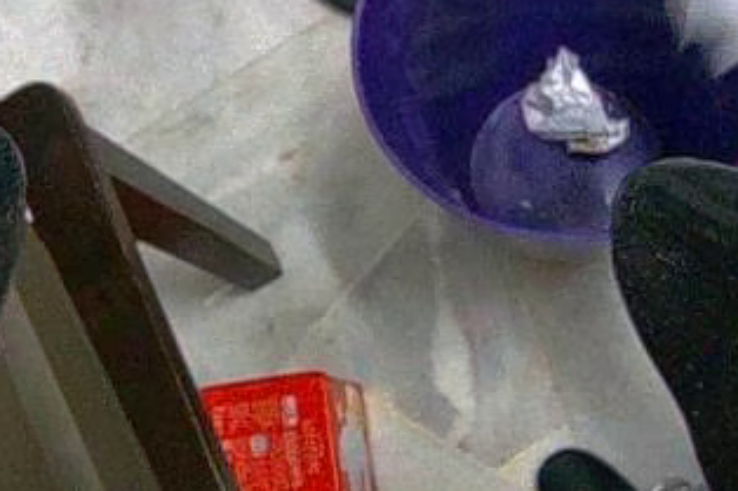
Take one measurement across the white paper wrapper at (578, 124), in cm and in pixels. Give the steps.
Actual size ≈ 8.5 cm
Opposite edges: (541, 79), (602, 153)
Apparent size = √((602 - 541)² + (153 - 79)²) = 96 px
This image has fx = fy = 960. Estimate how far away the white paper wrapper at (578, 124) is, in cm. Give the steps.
Depth = focal length × actual size / apparent size = 960 × 8.5 / 96 = 85.0 cm
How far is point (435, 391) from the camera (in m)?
0.845
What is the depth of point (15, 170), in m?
0.096
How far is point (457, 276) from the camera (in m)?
0.869
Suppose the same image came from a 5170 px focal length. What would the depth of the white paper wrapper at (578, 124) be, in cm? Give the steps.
Depth = focal length × actual size / apparent size = 5170 × 8.5 / 96 = 457.8 cm
